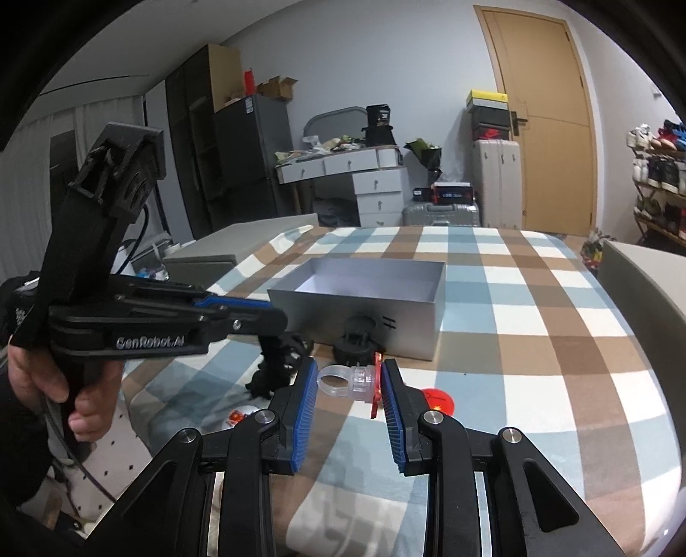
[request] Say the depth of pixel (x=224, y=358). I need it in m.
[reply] about 0.287 m
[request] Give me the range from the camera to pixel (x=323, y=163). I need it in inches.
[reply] about 67.6 in
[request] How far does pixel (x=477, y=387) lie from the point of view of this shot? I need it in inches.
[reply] about 7.8 in
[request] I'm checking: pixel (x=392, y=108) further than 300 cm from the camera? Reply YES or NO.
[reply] NO
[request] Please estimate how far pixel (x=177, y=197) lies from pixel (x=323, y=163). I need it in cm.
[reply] about 186.7 cm
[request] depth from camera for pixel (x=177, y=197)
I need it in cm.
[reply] about 235.2 cm
